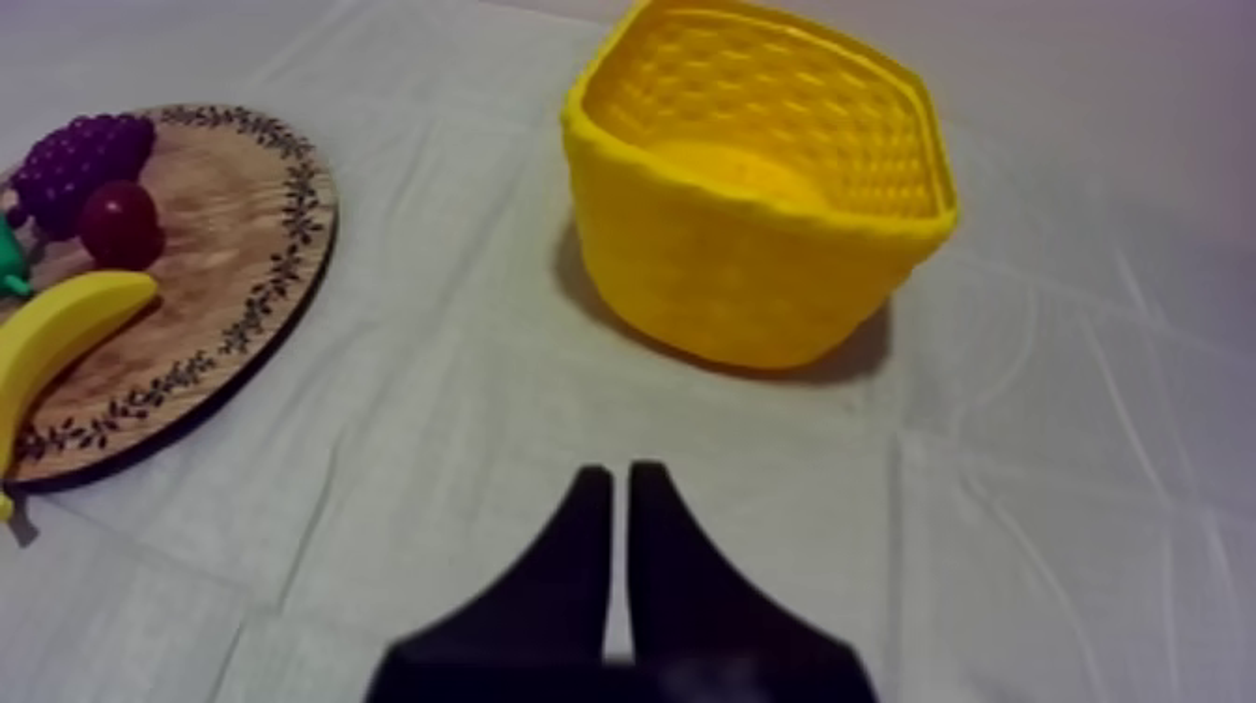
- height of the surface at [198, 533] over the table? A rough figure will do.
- It's 0.00 meters up.
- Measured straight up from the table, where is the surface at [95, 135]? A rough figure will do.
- It's 0.04 meters up.
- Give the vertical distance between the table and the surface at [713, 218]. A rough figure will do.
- It's 0.09 meters up.
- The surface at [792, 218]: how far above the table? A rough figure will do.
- It's 0.11 meters up.
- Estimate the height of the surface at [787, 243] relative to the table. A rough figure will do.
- It's 0.09 meters up.
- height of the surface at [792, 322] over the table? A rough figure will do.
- Its height is 0.05 meters.
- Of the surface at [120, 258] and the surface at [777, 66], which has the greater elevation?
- The surface at [777, 66] is higher.
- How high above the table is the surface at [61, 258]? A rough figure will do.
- It's 0.00 meters up.
